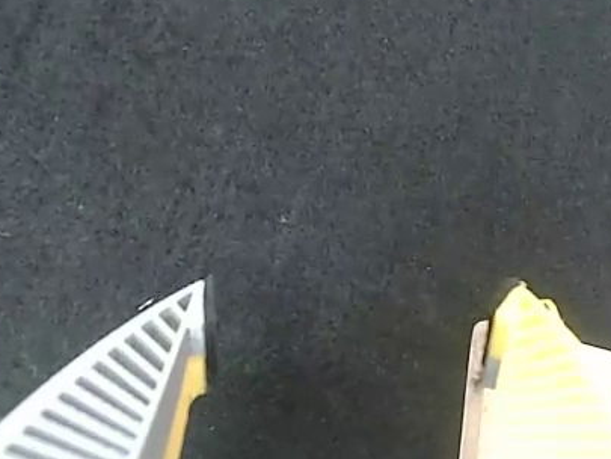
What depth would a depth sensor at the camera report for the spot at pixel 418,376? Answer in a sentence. In camera coordinates, the spot at pixel 418,376 has a depth of 18.0 centimetres.
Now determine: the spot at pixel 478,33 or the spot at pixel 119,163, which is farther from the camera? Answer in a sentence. Between the spot at pixel 478,33 and the spot at pixel 119,163, the more distant from the lens is the spot at pixel 478,33.
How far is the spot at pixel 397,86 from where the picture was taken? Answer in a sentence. The z-distance from the camera to the spot at pixel 397,86 is 19.9 centimetres.
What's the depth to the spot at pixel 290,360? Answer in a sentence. The estimated depth of the spot at pixel 290,360 from the camera is 17.1 centimetres.
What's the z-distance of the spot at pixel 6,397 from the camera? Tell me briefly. The spot at pixel 6,397 sits 15.1 centimetres from the camera.
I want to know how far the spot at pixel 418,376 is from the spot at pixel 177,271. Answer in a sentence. The segment joining the spot at pixel 418,376 and the spot at pixel 177,271 has a length of 6.7 centimetres.
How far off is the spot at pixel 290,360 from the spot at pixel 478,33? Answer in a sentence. The actual distance between the spot at pixel 478,33 and the spot at pixel 290,360 is close to 11.5 centimetres.
